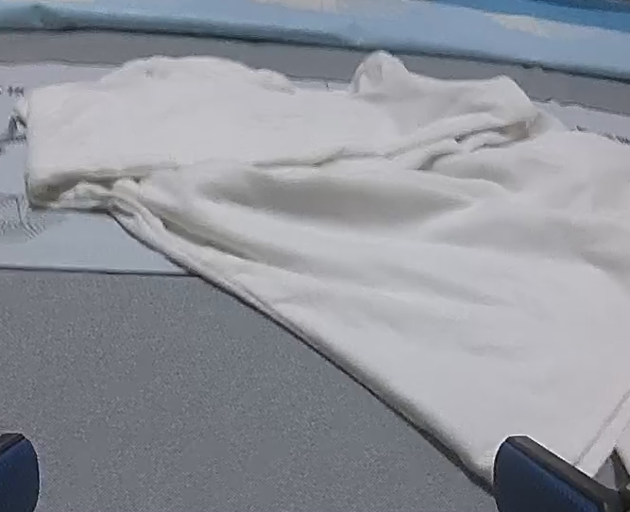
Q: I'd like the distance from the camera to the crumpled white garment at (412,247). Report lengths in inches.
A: Looks like 18.6 inches.
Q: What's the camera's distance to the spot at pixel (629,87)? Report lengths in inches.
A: The depth is 34.3 inches.
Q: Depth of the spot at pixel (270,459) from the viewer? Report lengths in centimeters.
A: About 32.7 centimeters.
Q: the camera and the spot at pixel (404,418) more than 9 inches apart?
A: Yes
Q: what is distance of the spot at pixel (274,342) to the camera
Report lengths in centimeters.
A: I'd estimate 39.1 centimeters.
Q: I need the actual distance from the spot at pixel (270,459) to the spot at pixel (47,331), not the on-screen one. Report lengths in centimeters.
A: Close to 14.5 centimeters.
